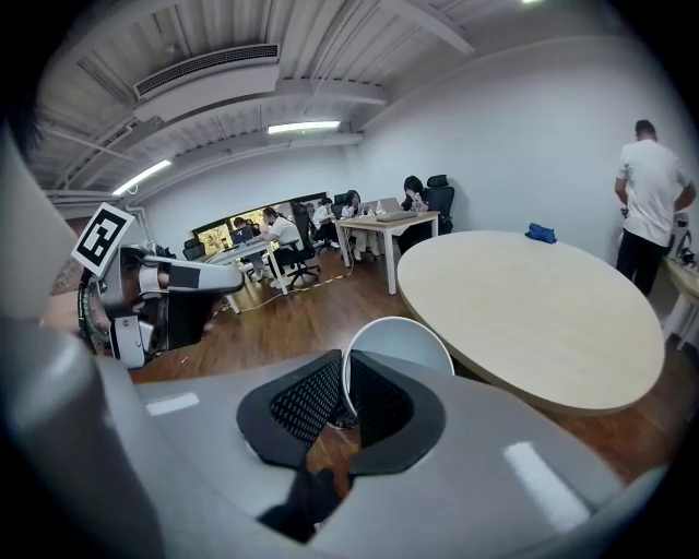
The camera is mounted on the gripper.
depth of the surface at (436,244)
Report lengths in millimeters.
679
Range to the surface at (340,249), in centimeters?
338.1
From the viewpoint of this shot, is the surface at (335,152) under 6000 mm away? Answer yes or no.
yes
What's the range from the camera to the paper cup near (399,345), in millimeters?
132
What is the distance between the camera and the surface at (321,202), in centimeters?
347.2
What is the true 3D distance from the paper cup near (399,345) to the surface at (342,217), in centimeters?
225.7
